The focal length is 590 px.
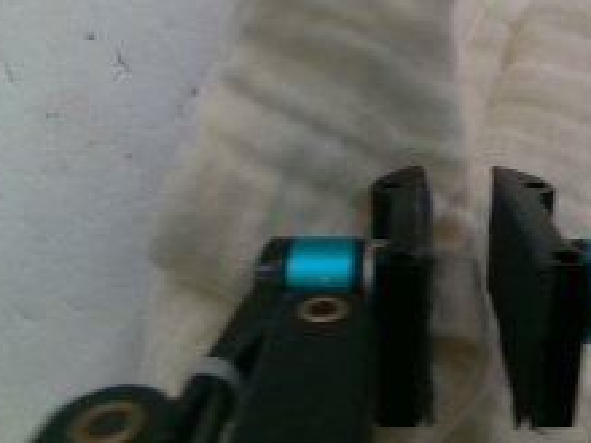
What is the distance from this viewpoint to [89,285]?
0.112 metres

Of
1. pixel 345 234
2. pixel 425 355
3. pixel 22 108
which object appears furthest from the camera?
pixel 22 108

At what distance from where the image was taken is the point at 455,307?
94mm

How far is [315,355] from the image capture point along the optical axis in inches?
2.50

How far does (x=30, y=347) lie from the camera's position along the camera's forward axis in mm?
107

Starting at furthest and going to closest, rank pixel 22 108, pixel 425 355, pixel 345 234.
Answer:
pixel 22 108 → pixel 345 234 → pixel 425 355

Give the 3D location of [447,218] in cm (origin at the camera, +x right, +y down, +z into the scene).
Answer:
(2.7, 0.0, 9.9)

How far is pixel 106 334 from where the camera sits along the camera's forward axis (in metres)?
0.109

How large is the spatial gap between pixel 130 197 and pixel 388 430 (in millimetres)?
65

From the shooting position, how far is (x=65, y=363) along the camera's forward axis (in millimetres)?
107

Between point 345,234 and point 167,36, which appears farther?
point 167,36

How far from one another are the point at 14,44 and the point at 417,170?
8.8 centimetres

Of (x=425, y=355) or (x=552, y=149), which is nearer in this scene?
(x=425, y=355)

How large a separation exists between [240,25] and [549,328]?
78mm

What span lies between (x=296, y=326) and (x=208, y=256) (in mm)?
32

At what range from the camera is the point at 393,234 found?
80mm

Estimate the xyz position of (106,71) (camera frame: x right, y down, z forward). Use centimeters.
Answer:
(-3.8, -3.1, 12.8)

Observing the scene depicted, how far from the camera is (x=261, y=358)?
64 millimetres

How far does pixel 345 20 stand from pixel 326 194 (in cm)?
3.8

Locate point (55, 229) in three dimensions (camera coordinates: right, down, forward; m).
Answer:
(-0.043, 0.001, 0.115)

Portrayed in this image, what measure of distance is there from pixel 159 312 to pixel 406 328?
4.4 centimetres

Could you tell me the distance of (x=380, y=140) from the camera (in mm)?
105

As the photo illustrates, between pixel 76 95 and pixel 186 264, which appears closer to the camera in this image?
pixel 186 264
